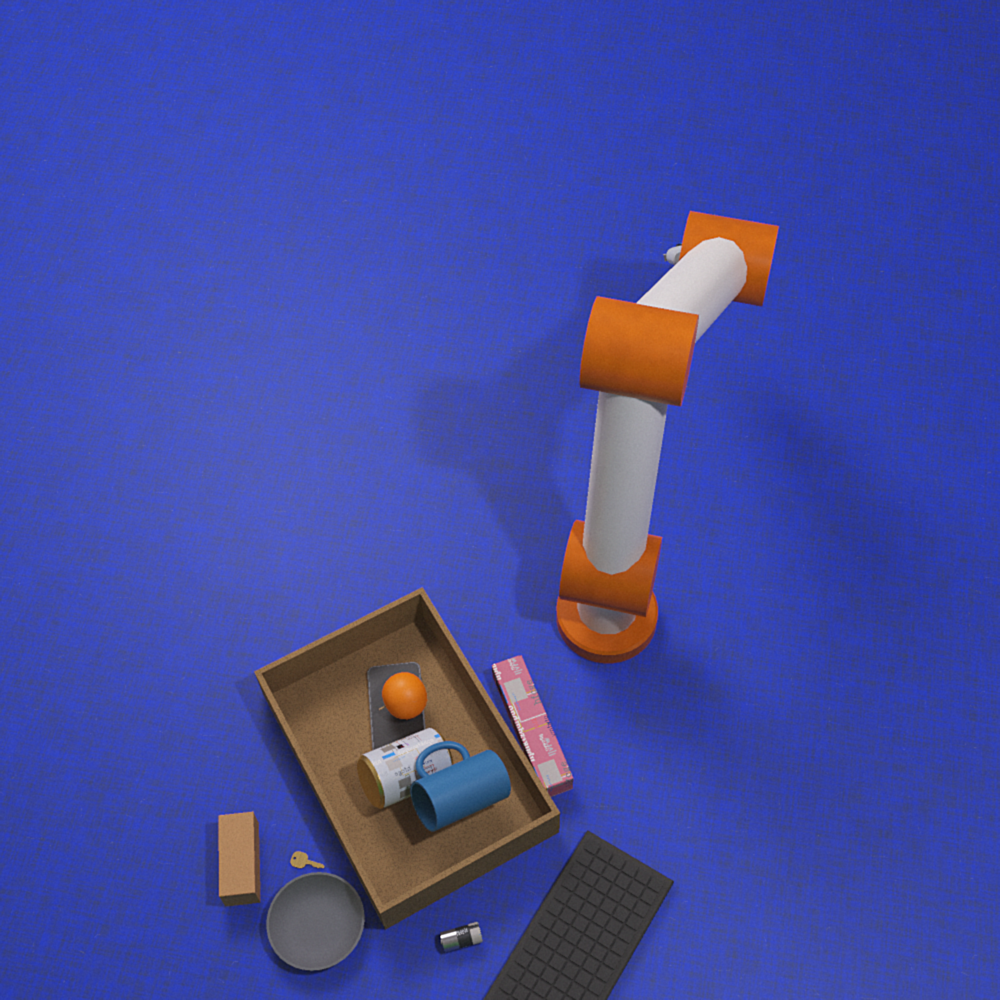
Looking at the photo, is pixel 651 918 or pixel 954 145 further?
pixel 954 145

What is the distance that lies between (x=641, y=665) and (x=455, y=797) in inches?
14.31

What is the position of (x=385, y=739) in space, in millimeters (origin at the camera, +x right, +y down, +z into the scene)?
(-157, 328, 2015)

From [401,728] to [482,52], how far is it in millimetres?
1356

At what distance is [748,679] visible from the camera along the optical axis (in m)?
2.061

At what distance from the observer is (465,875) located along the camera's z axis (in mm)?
1886

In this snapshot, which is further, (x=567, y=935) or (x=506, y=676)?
(x=506, y=676)

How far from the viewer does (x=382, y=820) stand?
196.3 cm

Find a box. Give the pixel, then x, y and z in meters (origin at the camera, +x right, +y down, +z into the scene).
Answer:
(532,725), at (0.044, 0.305, 1.989)

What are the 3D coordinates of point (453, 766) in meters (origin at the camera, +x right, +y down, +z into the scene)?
(-0.060, 0.344, 1.896)

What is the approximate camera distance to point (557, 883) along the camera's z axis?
6.241 ft

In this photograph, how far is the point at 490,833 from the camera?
6.399ft

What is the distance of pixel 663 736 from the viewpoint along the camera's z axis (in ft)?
6.627

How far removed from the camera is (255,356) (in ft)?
7.801

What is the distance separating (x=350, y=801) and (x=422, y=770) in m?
0.141

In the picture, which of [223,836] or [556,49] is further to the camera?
[556,49]

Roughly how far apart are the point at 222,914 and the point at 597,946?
486 millimetres

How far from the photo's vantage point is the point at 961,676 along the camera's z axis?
2057 mm
